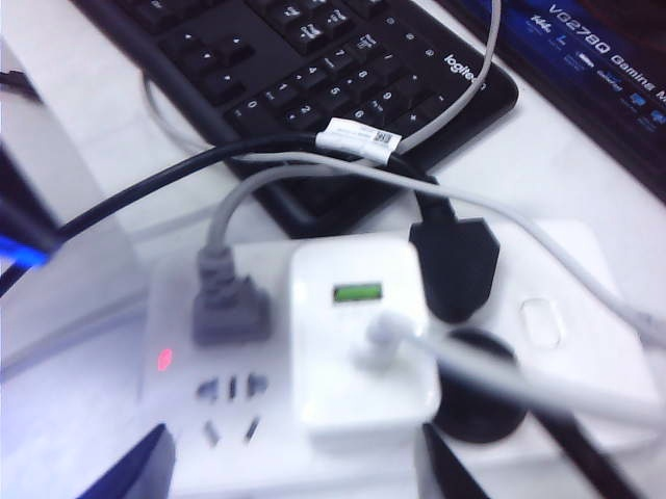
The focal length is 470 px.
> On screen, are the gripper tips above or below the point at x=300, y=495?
above
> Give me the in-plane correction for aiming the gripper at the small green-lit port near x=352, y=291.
1.2 centimeters to the right / 1.4 centimeters up
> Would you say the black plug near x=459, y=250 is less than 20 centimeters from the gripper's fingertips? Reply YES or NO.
YES
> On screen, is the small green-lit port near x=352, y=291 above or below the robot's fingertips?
above
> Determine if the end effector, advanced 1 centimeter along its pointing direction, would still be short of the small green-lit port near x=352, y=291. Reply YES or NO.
YES
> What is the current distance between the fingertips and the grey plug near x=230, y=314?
7.4 centimeters
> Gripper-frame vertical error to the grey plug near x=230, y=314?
2.3 centimeters down
